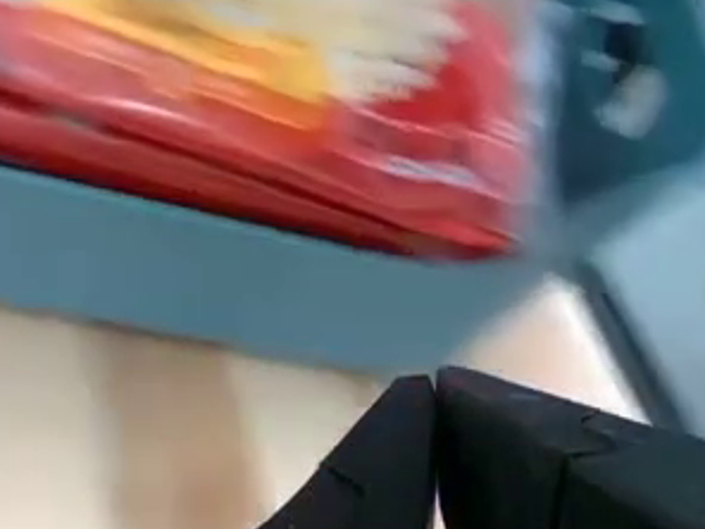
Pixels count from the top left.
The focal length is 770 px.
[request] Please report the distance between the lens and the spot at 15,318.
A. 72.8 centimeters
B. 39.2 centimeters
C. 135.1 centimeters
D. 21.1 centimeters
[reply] D.
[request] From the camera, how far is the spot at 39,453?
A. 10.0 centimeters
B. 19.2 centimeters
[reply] B.
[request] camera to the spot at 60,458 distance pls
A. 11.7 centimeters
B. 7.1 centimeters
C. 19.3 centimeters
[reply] C.
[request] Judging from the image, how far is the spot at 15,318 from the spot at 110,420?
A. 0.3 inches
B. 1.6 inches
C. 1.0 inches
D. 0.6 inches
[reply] B.
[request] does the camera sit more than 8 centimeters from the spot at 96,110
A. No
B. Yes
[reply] B.
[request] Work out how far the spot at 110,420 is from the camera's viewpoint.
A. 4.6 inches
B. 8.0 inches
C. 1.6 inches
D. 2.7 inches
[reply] B.
